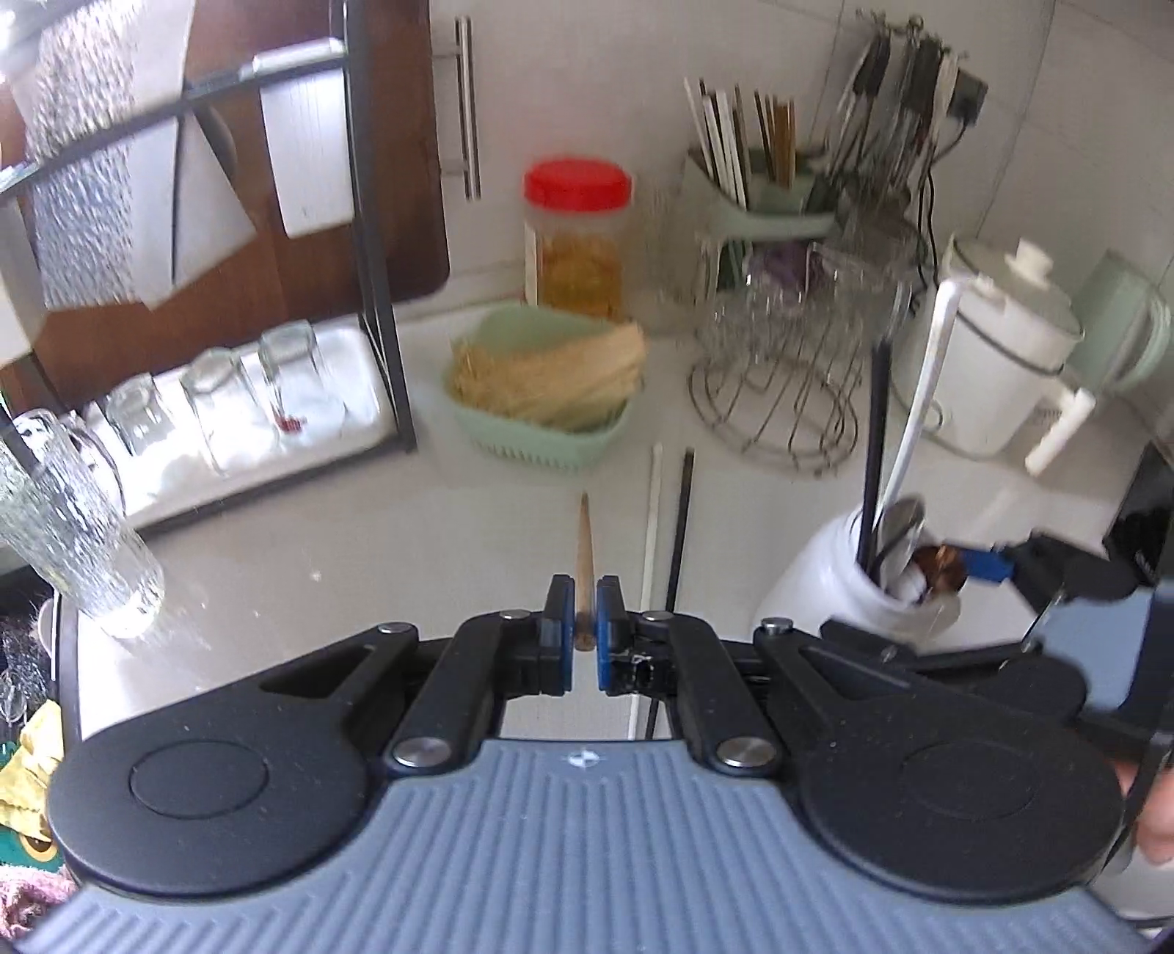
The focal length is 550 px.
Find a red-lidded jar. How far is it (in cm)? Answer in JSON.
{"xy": [577, 200], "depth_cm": 40.8}
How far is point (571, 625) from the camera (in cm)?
10.8
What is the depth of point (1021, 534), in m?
0.421
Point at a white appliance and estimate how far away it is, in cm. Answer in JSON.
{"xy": [1017, 329], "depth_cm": 37.0}
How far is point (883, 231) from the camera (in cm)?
47.0
